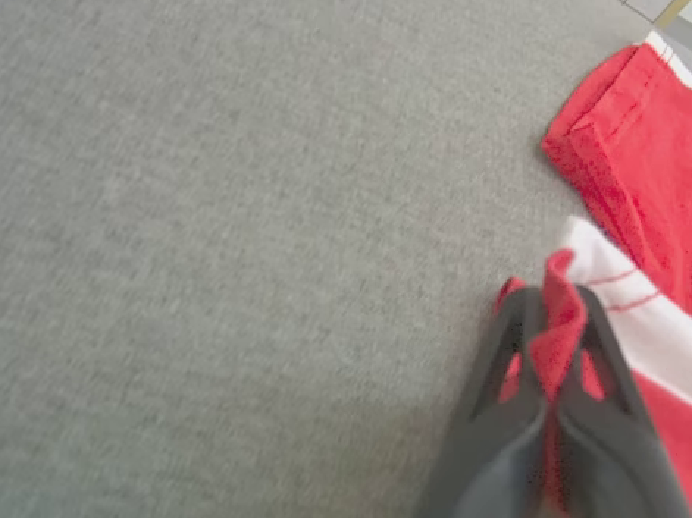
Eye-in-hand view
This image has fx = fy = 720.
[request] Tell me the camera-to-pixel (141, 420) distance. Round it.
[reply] The depth is 16 centimeters.
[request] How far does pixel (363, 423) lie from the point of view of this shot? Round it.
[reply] I'd estimate 18 centimeters.
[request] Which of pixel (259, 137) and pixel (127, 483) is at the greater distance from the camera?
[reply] Pixel (259, 137) is more distant.
